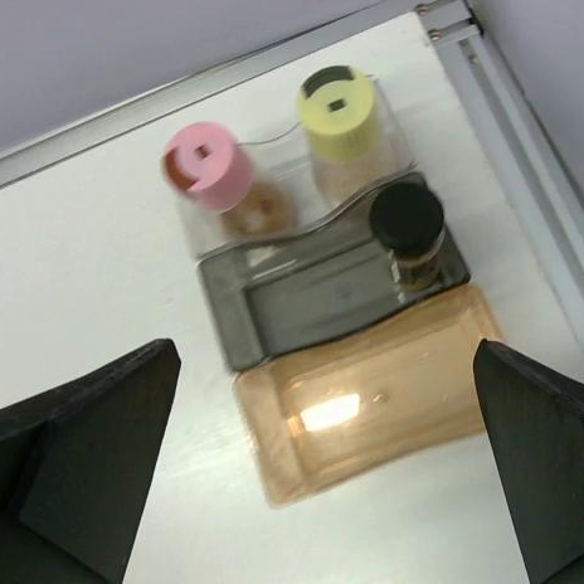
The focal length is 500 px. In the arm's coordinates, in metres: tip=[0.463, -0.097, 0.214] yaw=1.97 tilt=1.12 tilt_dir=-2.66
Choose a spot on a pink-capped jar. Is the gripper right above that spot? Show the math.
Pink-capped jar: pixel (239, 205)
Spot straight below the gripper: (380, 385)
Offset right in the image: about -0.084 m
Offset up in the image: about 0.113 m
Image right, in the arm's axes = (cos(yaw), sin(yaw)) = (cos(1.97), sin(1.97)) = (-0.389, 0.921)
Image up, in the arm's axes = (-sin(yaw), cos(yaw)) = (-0.921, -0.389)
Move = offset right * image right + offset up * image up = -0.084 * (-0.389, 0.921) + 0.113 * (-0.921, -0.389) = (-0.071, -0.121) m
Goal = tip + move = (0.463, -0.097) + (-0.071, -0.121) = (0.392, -0.218) m
Length of the move = sqrt((-0.071)^2 + (-0.121)^2) = 0.140 m
Lined up (within 0.02 m)? 0.140 >= 0.02, so no
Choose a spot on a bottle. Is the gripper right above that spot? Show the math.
Bottle: pixel (354, 152)
Spot straight below the gripper: (380, 385)
Offset right in the image: about -0.005 m
Offset up in the image: about 0.133 m
Image right, in the arm's axes = (cos(yaw), sin(yaw)) = (cos(1.97), sin(1.97)) = (-0.389, 0.921)
Image up, in the arm's axes = (-sin(yaw), cos(yaw)) = (-0.921, -0.389)
Move = offset right * image right + offset up * image up = -0.005 * (-0.389, 0.921) + 0.133 * (-0.921, -0.389) = (-0.121, -0.056) m
Goal = tip + move = (0.463, -0.097) + (-0.121, -0.056) = (0.342, -0.153) m
Length of the move = sqrt((-0.121)^2 + (-0.056)^2) = 0.133 m
Lined up (within 0.02 m)? 0.133 >= 0.02, so no
